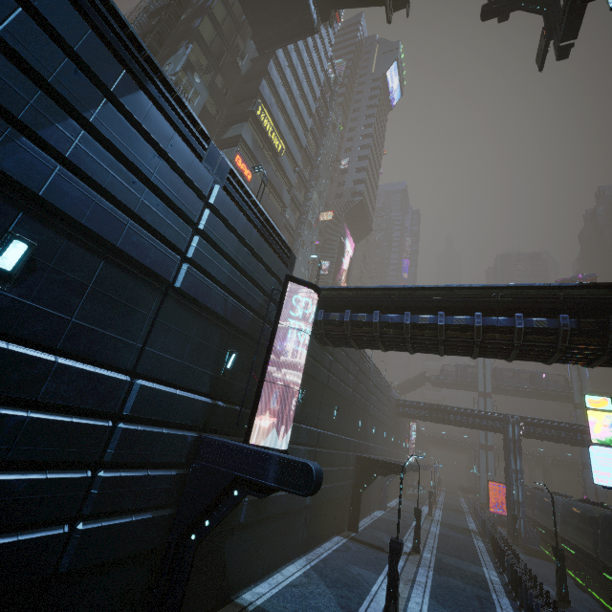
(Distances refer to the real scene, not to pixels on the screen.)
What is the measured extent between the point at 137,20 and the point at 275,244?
26828mm

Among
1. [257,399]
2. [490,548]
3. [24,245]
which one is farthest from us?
[490,548]

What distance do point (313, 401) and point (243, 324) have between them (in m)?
7.87

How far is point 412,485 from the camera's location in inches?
1908

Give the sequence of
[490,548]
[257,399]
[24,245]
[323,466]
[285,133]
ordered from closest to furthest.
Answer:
[24,245]
[257,399]
[323,466]
[490,548]
[285,133]

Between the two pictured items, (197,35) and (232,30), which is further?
(232,30)

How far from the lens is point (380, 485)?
3281 centimetres

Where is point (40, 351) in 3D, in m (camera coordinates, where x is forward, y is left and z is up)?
(5.65, 4.90, -0.84)

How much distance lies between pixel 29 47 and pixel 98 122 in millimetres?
1298

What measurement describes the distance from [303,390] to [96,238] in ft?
36.6

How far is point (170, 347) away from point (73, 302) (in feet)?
8.43

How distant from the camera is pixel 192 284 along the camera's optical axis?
330 inches

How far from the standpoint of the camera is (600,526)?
755 inches

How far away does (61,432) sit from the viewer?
18.4 feet

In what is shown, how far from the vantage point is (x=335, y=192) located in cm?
5738

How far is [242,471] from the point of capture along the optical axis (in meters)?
7.77

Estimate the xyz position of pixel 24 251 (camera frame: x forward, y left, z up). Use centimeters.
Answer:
(514, 473, 92)

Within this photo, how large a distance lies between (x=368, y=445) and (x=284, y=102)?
34.7 m

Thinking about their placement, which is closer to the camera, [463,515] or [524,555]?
[524,555]

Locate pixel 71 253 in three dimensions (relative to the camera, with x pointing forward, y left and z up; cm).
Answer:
(589, 452, 100)

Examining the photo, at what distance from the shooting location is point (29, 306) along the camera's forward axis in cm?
532

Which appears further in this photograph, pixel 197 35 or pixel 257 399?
pixel 197 35

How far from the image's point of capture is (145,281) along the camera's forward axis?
7340mm
